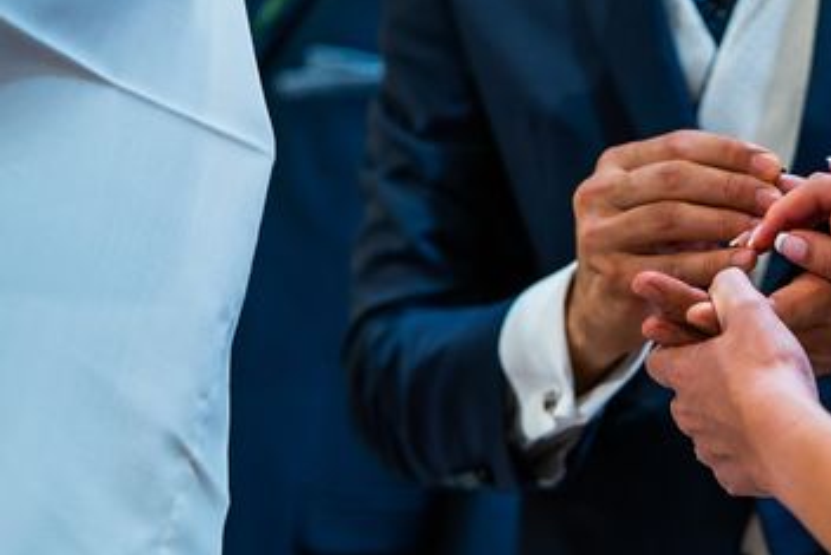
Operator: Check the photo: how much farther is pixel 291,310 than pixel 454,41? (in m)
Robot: 0.45 meters
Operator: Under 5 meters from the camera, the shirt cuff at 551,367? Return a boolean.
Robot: True
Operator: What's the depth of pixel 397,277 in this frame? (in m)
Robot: 2.39 meters
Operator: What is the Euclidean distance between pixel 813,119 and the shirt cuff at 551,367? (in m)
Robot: 0.22 meters
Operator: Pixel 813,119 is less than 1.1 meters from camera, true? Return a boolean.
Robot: False
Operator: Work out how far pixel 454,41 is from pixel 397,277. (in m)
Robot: 0.16 meters
